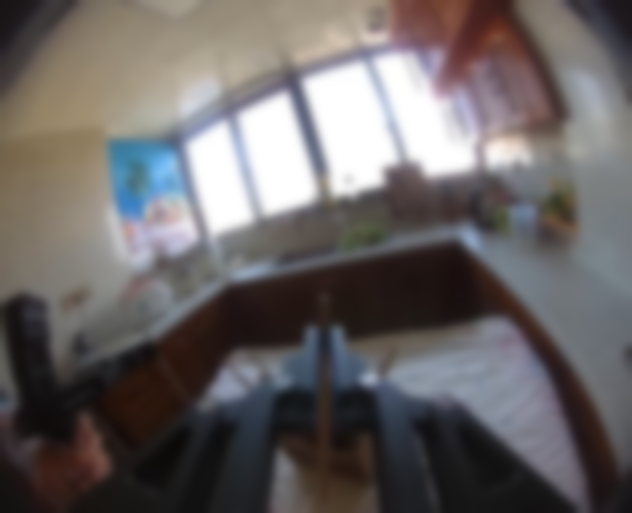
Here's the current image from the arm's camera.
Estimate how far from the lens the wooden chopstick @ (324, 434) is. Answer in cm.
about 11 centimetres
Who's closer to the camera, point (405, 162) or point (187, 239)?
point (405, 162)
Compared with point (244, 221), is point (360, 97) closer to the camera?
yes
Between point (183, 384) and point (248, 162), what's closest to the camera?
point (183, 384)
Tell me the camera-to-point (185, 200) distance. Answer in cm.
about 211 centimetres
